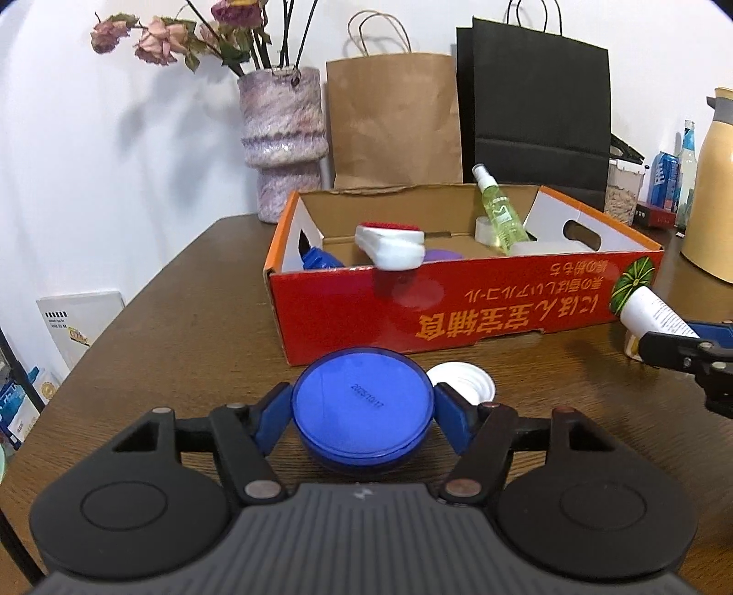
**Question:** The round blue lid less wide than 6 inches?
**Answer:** Yes.

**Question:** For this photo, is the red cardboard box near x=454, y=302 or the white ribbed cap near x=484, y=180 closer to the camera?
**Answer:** red cardboard box

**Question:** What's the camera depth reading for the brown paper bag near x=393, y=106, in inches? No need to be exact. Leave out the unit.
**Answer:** 18

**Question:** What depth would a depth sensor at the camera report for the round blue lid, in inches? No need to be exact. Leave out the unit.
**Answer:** 6

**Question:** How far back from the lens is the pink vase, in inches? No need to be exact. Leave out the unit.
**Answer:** 17

